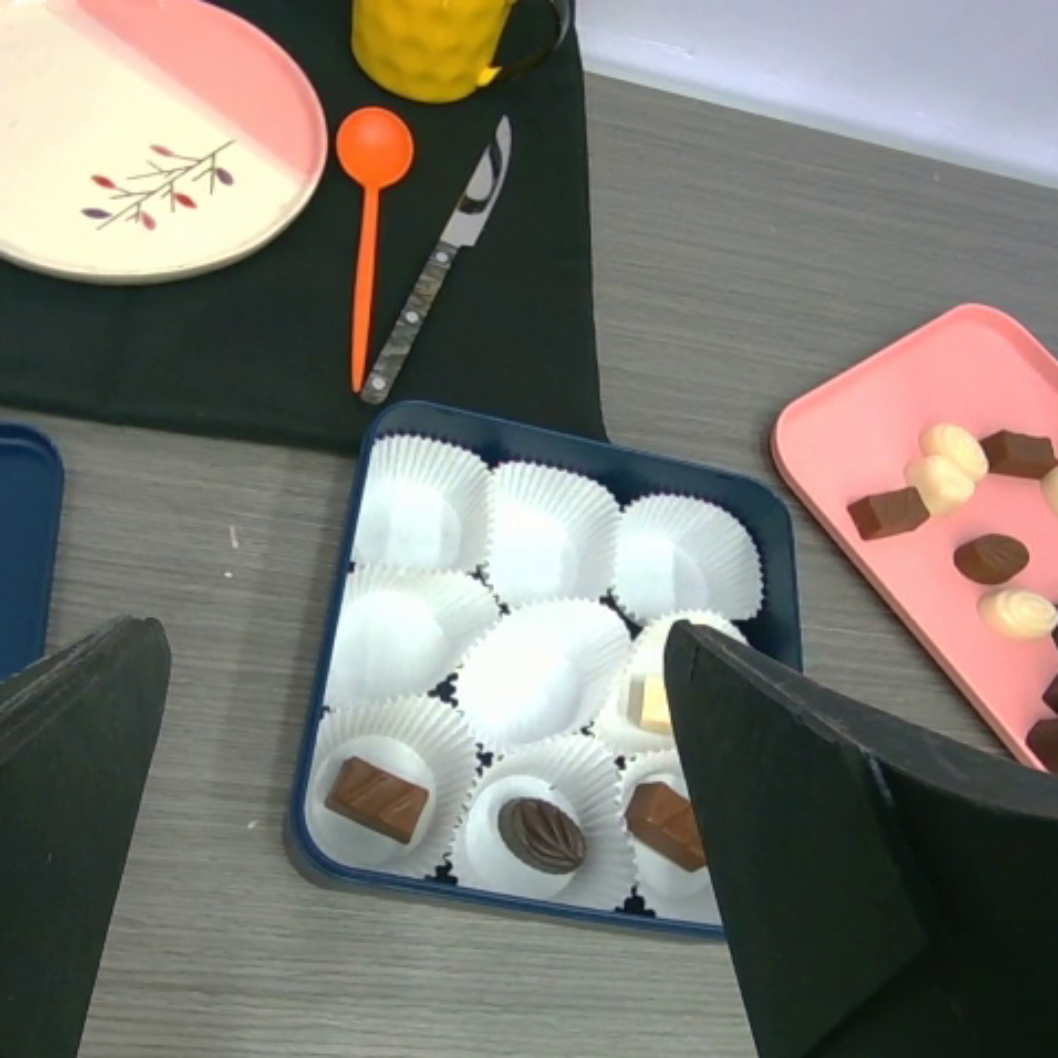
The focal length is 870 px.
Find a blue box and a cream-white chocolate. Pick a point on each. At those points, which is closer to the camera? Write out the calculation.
Blue box: pixel (631, 474), depth ≈ 37.8 cm
Cream-white chocolate: pixel (955, 443), depth ≈ 45.8 cm
Depths: 37.8 < 45.8
Answer: blue box
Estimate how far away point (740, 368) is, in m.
0.469
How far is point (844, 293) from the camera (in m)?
0.512
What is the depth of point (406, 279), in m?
0.439
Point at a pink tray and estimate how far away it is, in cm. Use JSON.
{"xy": [970, 370], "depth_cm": 50.3}
